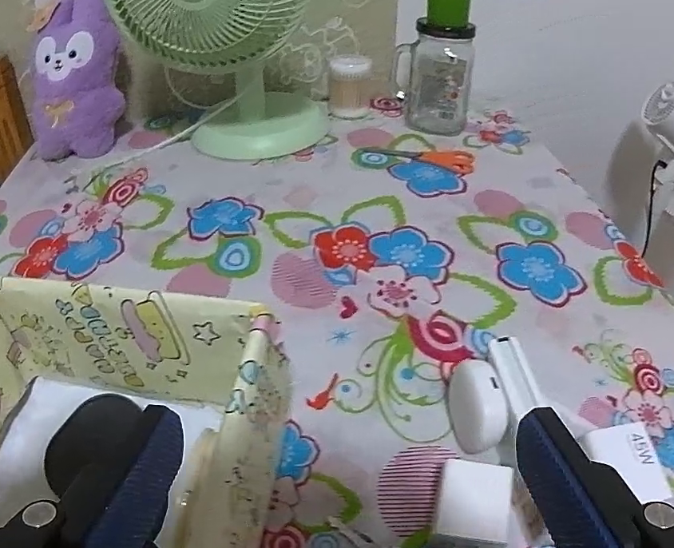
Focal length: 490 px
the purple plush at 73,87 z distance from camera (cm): 51.5
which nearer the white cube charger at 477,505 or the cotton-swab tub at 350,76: white cube charger
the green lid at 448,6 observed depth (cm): 49.2
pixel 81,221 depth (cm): 45.8
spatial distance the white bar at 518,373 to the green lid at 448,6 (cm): 42.8
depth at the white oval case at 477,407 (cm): 25.2
